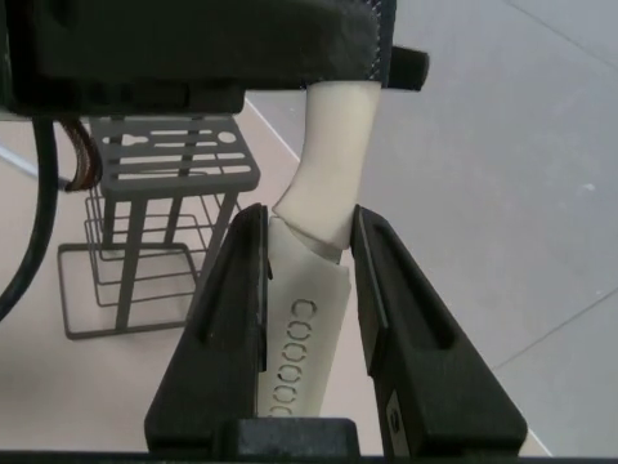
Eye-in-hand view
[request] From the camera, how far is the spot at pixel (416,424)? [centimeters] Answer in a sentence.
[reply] From where the picture was taken, the spot at pixel (416,424) is about 7.0 cm away.
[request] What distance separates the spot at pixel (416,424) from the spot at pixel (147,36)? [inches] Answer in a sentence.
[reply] The distance of the spot at pixel (416,424) from the spot at pixel (147,36) is about 3.9 in.
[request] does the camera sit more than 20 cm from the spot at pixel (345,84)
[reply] no
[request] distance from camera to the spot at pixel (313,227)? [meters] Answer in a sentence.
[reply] The spot at pixel (313,227) appears at a camera distance of 0.114 m.
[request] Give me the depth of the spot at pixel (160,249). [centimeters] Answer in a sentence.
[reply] The estimated depth of the spot at pixel (160,249) from the camera is 56.1 cm.
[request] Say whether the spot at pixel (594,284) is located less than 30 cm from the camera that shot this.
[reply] no
